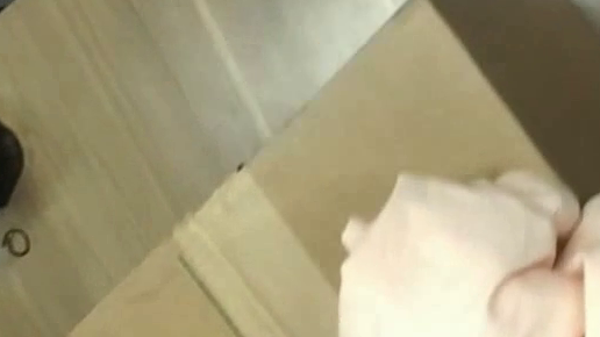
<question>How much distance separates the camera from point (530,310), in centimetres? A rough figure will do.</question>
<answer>35 centimetres.</answer>
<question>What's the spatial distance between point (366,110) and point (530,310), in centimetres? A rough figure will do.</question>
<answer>14 centimetres.</answer>
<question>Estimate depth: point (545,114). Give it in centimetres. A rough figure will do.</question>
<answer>42 centimetres.</answer>
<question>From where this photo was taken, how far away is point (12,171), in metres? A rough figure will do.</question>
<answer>0.97 metres.</answer>
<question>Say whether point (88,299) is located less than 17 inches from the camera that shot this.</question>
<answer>No.</answer>
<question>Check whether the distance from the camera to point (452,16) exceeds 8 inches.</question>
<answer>Yes.</answer>
